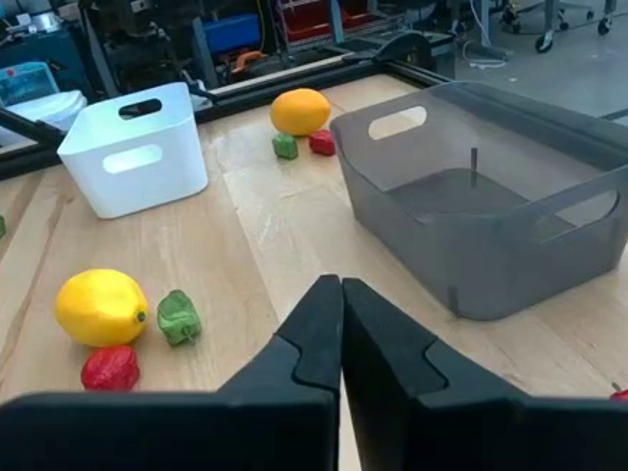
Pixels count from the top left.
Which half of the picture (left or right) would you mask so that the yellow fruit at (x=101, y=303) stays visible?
Right.
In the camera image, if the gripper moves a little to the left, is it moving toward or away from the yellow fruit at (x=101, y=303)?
Toward.
